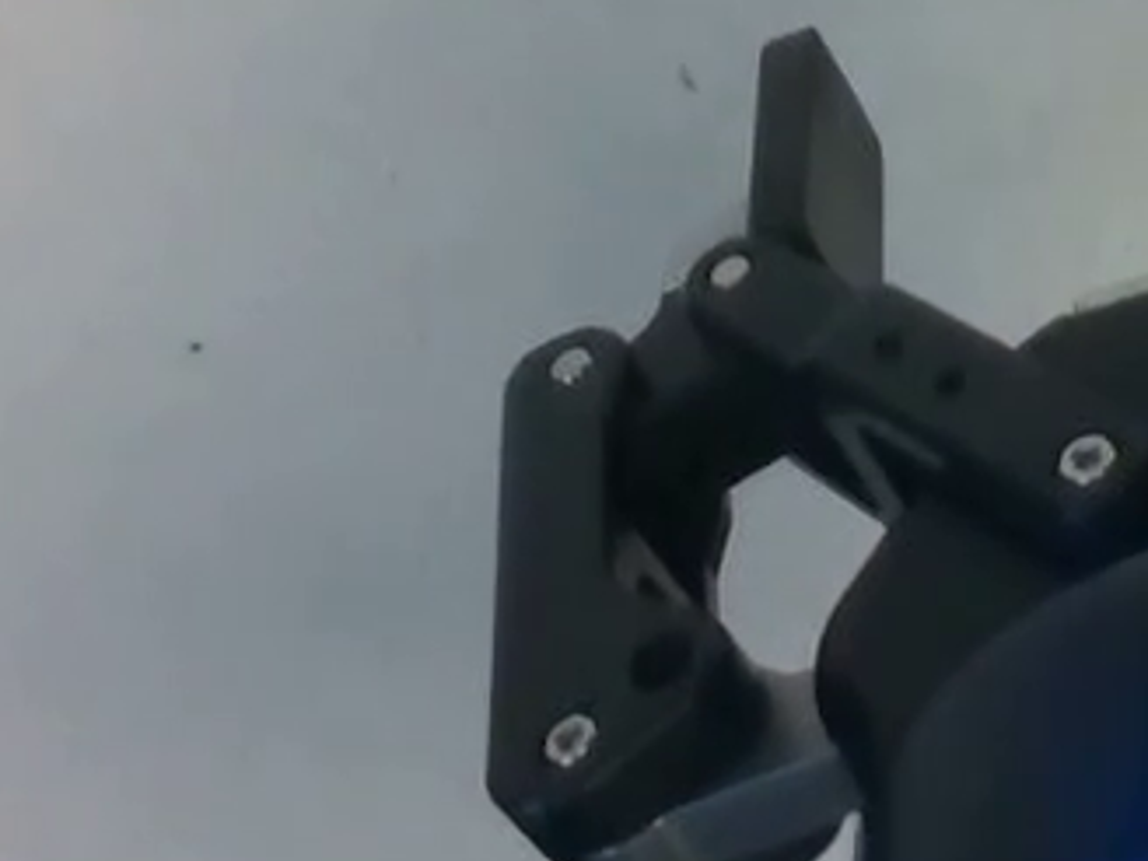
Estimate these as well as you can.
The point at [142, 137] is 0.0 cm above the table.
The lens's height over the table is 31.4 cm.
